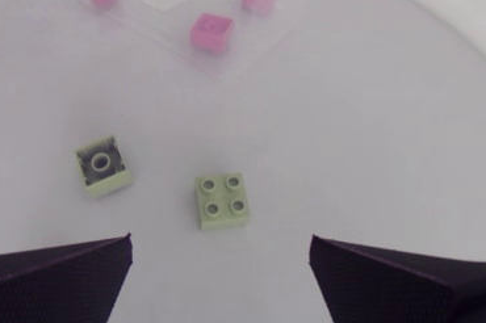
The span of the green brick at x=220, y=189 from edge to edge is 3.0 centimeters.
